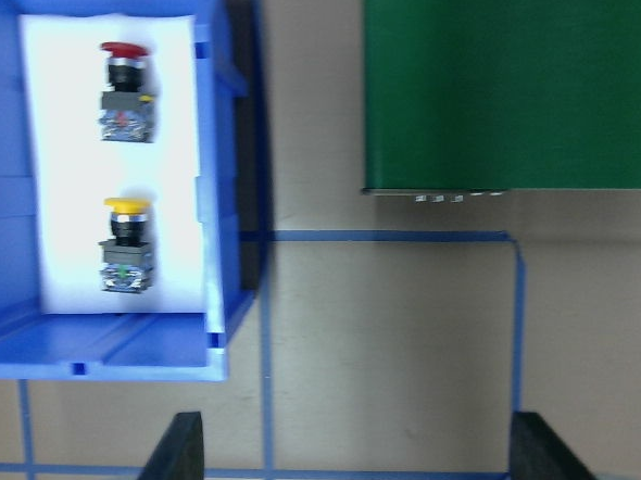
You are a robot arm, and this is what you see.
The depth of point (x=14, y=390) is 49.4 cm.
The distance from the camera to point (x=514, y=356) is 48.0 cm.
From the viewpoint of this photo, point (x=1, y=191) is 39.7 cm away.
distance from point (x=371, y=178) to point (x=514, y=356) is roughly 23.2 cm
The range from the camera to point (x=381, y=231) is 46.8 cm.
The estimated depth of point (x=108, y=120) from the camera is 40.1 cm.
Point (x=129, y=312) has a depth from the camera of 44.6 cm.
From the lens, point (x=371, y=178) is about 39.5 cm away.
